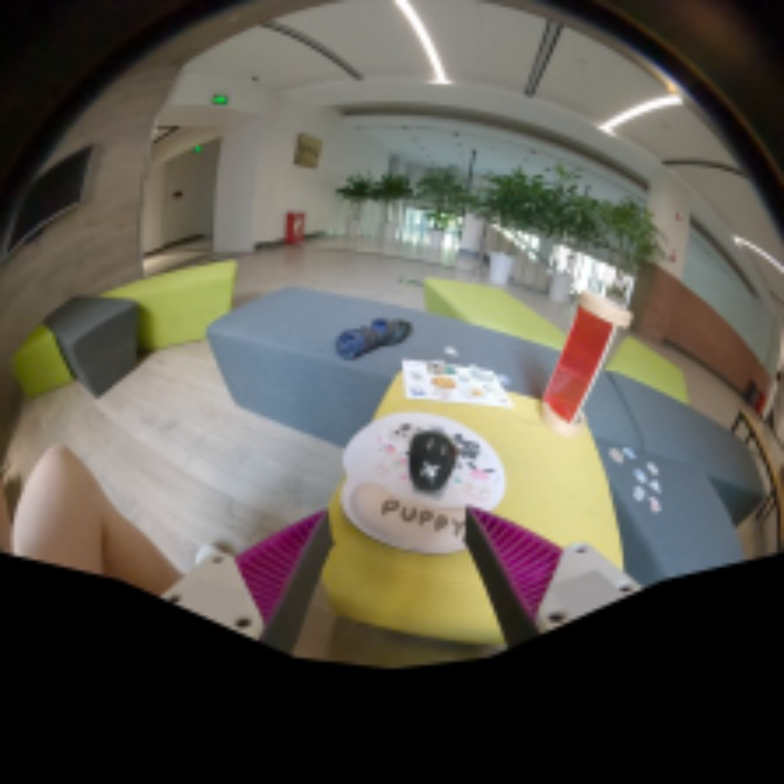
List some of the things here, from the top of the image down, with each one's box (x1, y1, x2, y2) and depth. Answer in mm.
green potted plant: [542, 164, 602, 301], 2952 mm
green potted plant: [416, 168, 469, 248], 5226 mm
green potted plant: [472, 168, 546, 284], 3122 mm
green potted plant: [336, 172, 374, 234], 5440 mm
green potted plant: [371, 175, 413, 242], 5372 mm
red fire extinguisher box: [284, 210, 304, 245], 4690 mm
green bench: [10, 259, 238, 399], 1288 mm
green bench: [424, 280, 567, 350], 1286 mm
red cylindrical container: [542, 290, 630, 434], 411 mm
blue rolled cloth: [336, 326, 382, 360], 714 mm
white puppy placemat: [340, 413, 504, 553], 334 mm
black computer mouse: [410, 430, 458, 494], 362 mm

